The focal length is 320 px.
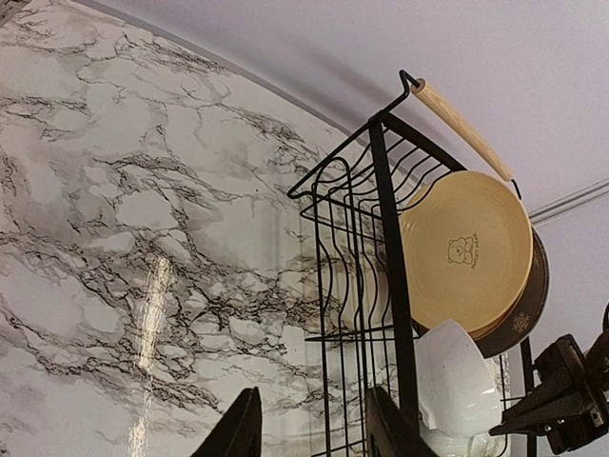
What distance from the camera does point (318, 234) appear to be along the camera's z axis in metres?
0.39

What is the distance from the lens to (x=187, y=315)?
0.26 metres

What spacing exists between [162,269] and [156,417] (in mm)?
127

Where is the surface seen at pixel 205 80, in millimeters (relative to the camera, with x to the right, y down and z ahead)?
(-134, -197, 362)

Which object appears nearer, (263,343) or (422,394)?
(422,394)

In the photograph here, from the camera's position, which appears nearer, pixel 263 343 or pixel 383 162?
pixel 383 162

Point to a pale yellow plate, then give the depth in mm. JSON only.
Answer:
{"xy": [466, 252], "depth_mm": 357}

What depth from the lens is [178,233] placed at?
282 mm

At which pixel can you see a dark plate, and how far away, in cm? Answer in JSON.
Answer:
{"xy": [529, 307], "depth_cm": 31.7}

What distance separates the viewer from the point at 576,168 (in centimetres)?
57.0

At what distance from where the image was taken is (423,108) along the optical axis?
19.23 inches

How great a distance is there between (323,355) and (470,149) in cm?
48.6

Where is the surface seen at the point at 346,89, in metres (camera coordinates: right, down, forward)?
(0.057, -0.226, 0.465)

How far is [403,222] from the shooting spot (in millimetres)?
424

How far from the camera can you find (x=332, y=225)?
37.8cm

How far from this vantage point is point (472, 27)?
346mm

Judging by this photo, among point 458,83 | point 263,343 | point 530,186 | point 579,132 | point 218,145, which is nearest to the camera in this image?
point 263,343

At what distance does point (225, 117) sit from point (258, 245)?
0.537ft

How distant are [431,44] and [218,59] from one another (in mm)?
302
